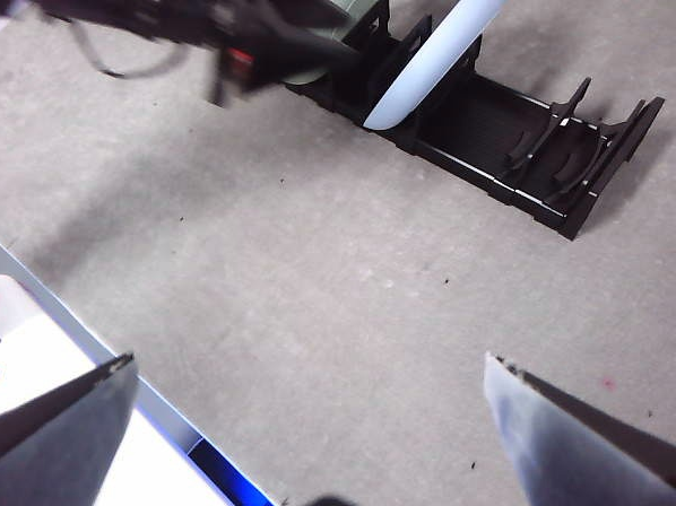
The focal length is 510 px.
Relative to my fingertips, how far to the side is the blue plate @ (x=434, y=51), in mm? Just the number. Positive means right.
+83
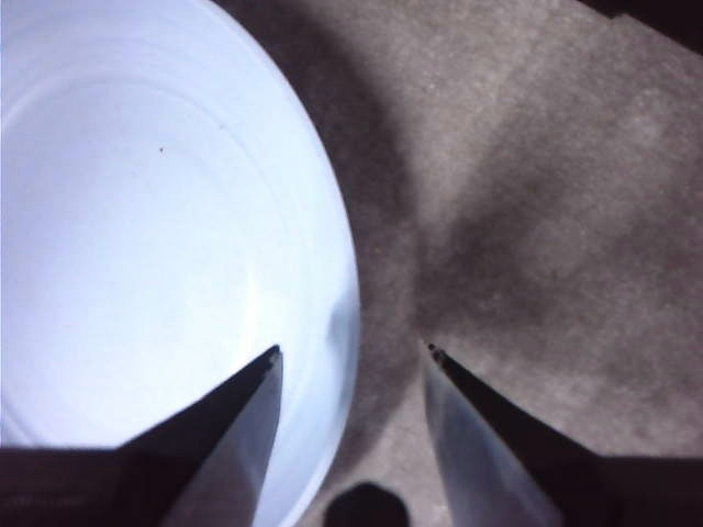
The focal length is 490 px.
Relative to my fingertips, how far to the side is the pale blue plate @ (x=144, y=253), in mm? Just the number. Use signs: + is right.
-75
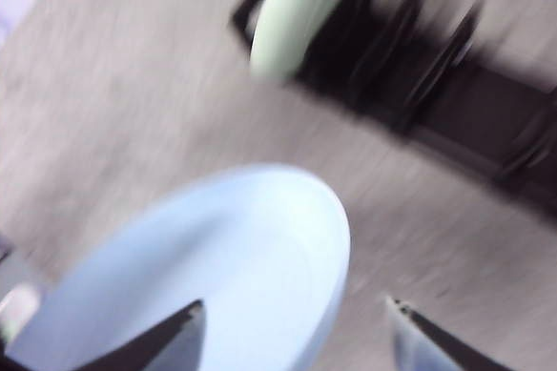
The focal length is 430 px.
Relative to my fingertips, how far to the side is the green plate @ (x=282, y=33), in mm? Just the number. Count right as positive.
-18
